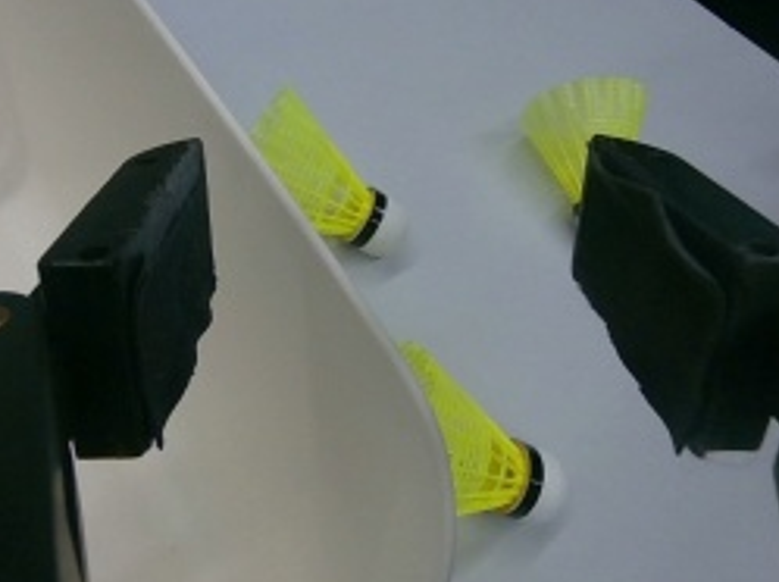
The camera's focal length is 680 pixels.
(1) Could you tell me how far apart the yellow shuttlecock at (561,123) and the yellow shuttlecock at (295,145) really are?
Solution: 148 mm
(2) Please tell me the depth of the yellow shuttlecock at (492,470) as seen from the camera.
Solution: 228 mm
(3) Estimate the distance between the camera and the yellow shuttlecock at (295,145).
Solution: 264 mm
